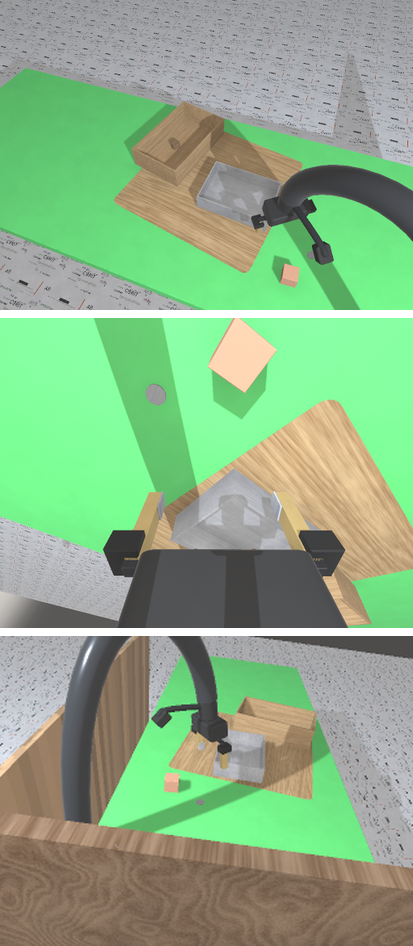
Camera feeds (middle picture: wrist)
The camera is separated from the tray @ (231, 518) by 33.0 centimeters.
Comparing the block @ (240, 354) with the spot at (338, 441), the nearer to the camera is the block @ (240, 354).
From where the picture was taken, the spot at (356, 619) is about 42.2 centimeters away.
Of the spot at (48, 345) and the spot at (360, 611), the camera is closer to the spot at (48, 345).
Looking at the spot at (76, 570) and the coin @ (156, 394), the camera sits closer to the coin @ (156, 394).
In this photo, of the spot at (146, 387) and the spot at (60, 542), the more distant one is the spot at (60, 542).
